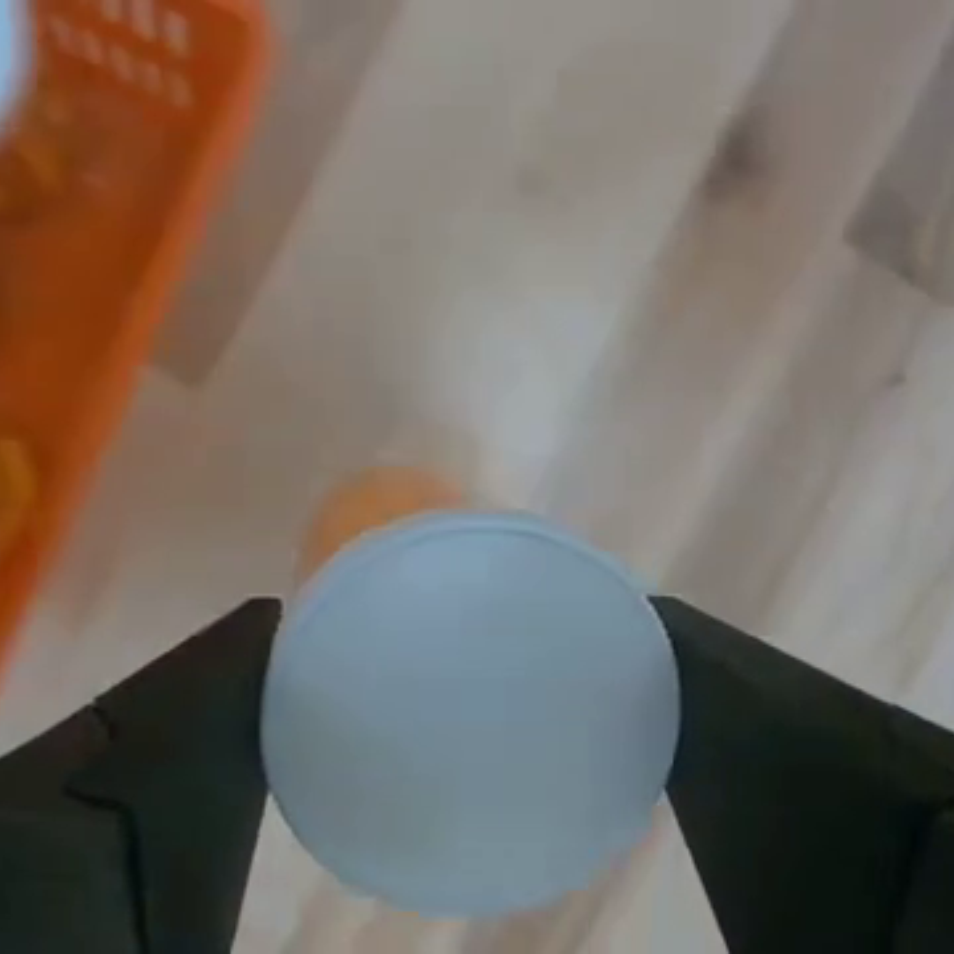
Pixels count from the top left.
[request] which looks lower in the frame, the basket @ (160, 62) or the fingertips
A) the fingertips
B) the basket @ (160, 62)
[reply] A
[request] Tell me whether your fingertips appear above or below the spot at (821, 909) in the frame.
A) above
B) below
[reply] A
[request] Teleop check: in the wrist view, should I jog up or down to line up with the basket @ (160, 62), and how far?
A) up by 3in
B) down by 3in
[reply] A
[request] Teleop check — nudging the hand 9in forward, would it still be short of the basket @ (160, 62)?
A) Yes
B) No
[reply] B
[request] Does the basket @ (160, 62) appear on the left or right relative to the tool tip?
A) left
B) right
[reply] A
